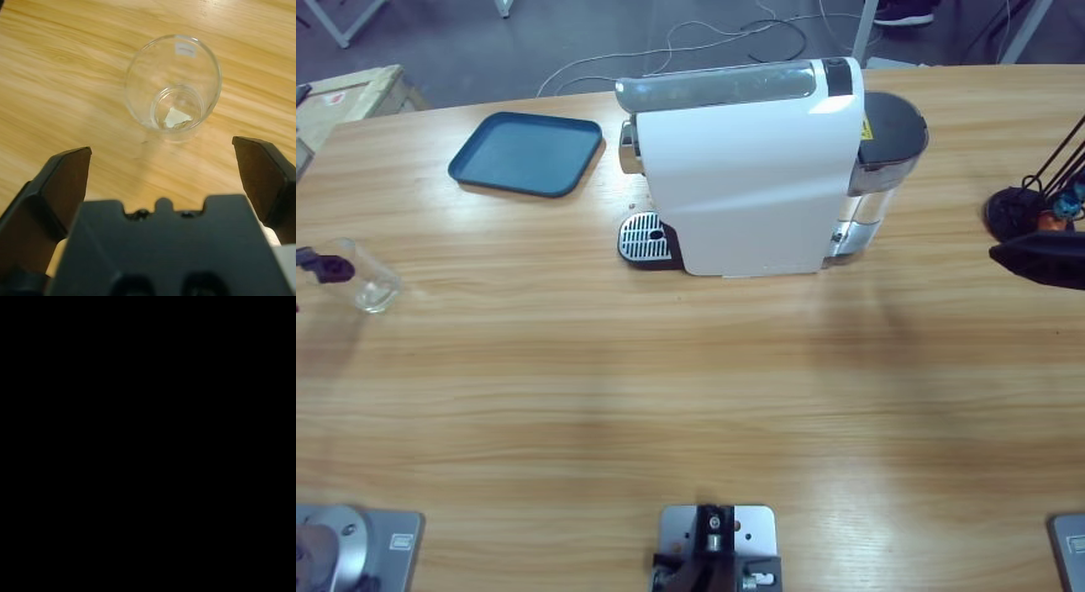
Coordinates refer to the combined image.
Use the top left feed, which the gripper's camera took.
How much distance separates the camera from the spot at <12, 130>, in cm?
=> Its depth is about 27 centimetres.
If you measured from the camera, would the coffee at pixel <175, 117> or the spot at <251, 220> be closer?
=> The nearer one is the spot at <251, 220>.
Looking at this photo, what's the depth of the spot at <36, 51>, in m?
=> Looks like 0.28 metres.
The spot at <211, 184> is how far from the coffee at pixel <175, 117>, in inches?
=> Estimated: 3 inches.
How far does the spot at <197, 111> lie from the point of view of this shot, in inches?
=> That's 8 inches.
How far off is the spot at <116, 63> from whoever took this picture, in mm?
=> About 244 millimetres from the camera.
